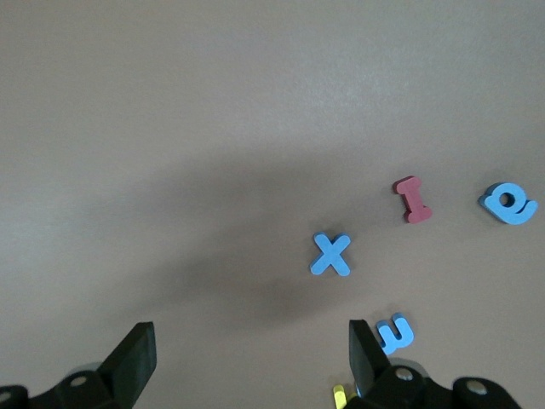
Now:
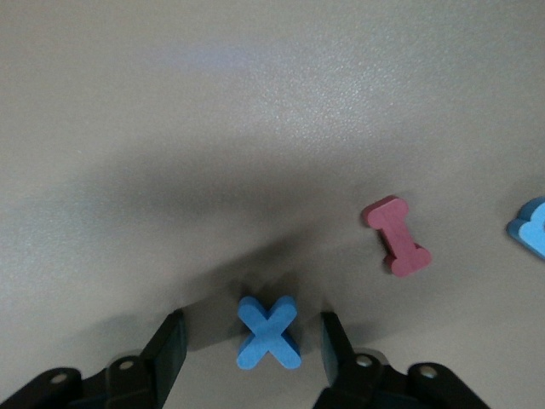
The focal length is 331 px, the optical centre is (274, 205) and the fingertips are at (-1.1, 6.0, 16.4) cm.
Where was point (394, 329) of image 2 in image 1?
[408, 258]
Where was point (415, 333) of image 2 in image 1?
[419, 260]
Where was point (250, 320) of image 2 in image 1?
[322, 244]
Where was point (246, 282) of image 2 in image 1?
[319, 222]
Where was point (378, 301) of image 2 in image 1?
[398, 238]
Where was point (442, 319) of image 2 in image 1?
[436, 252]
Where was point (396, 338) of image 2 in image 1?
[408, 263]
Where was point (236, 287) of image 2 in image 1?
[313, 224]
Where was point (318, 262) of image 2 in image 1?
[364, 213]
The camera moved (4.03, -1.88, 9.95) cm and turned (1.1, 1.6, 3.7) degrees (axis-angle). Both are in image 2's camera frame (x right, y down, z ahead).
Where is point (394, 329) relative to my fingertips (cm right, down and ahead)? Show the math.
In image 1: (408, 258)
Lens distortion: small
Without the rotation = (408, 258) rotated by (-1.1, -1.6, -3.7) degrees = (401, 256)
Disparity in y = 256 − 329 = -73 px
Pixels from centre = 256 − 205 = 51 px
Depth = (focal length × move down − pixels from centre × move ahead) / disparity = (331 × (-1.88) − 51 × 9.95) / (-73) = (-622.28 − 507.45) / (-73) = -1129.73 / (-73) = 15.5 cm
Right of the camera = (x − centre x) × depth / focal length = (394 − 274) × 15.5 / 331 = 5.6 cm
Down from the camera = (y − centre y) × depth / focal length = (329 − 205) × 15.5 / 331 = 5.8 cm
Offset = (right, down, depth) − fingertips = (5.6, 5.8, 15.5) − (-1.1, 6.0, 16.4) = (6.7, -0.2, -0.9) cm
Is that point where the fingertips would close? no
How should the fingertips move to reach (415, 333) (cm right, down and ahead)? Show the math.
In image 1: (419, 260)
Lens distortion: small
Without the rotation = (419, 260) rotated by (-1.1, -1.6, -3.7) degrees = (412, 257)
Disparity in y = 257 − 333 = -76 px
Pixels from centre = 257 − 205 = 52 px
Depth = (focal length × move down − pixels from centre × move ahead) / disparity = (331 × (-1.88) − 52 × 9.95) / (-76) = (-622.28 − 517.4) / (-76) = -1139.68 / (-76) = 15.0 cm
Right of the camera = (x − centre x) × depth / focal length = (415 − 274) × 15.0 / 331 = 6.4 cm
Down from the camera = (y − centre y) × depth / focal length = (333 − 205) × 15.0 / 331 = 5.8 cm
Offset = (right, down, depth) − fingertips = (6.4, 5.8, 15.0) − (-1.1, 6.0, 16.4) = (7.5, -0.2, -1.4) cm
Is that point where the fingertips would close? no
